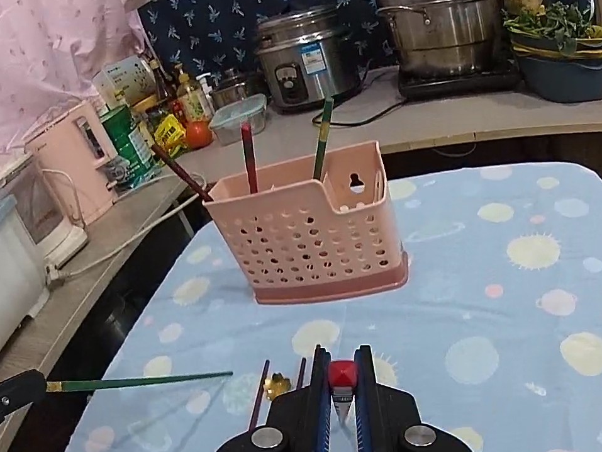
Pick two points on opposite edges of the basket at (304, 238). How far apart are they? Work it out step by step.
True size ≈ 16.1 cm
Edge pixels: (289, 160), (323, 301)
Size in the image = √((323 − 289)² + (301 − 160)²) = 145 px
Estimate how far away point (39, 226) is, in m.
0.664
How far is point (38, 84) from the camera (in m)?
0.682
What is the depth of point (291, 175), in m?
0.416
